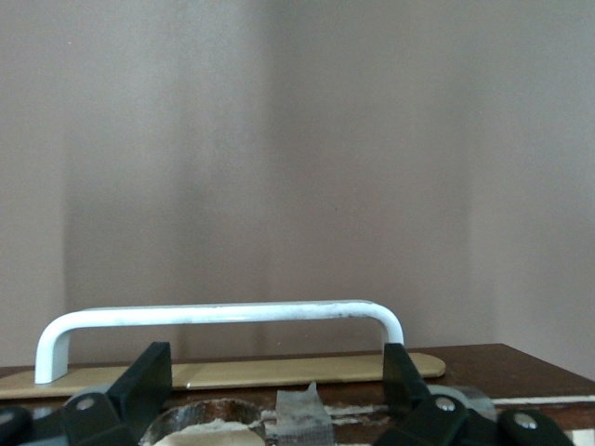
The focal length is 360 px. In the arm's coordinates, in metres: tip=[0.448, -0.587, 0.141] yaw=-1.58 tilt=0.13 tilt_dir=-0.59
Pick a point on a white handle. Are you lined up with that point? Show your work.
White handle: pixel (52, 346)
Going straight down, the gripper lands at: (277, 363)
Error right in the picture ≈ -0.102 m
Error up in the picture ≈ 0.010 m
Picture right, in the arm's axes = (cos(yaw), sin(yaw)) = (cos(-1.58), sin(-1.58)) = (-0.009, -1.000)
Picture up, in the arm's axes = (-sin(yaw), cos(yaw)) = (1.000, -0.009)
Move = error right · picture right + error up · picture up = -0.102 · (-0.009, -1.000) + 0.010 · (1.000, -0.009) = (0.011, 0.102) m
Goal = tip + move = (0.448, -0.587) + (0.011, 0.102) = (0.459, -0.485) m
Distance to move = √(0.011² + 0.102²) = 0.103 m
Lined up (within 0.02 m)? 0.103 ≥ 0.02, so no
